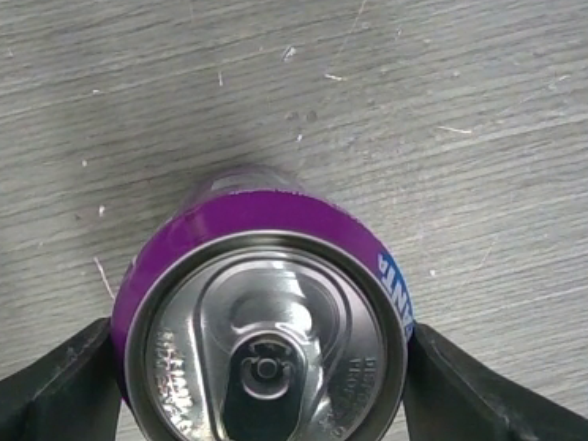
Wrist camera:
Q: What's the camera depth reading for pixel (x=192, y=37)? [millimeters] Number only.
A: 217
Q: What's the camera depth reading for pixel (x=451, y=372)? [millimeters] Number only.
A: 107
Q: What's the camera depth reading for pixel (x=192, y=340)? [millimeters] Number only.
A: 119
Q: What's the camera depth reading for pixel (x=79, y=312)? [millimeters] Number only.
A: 225
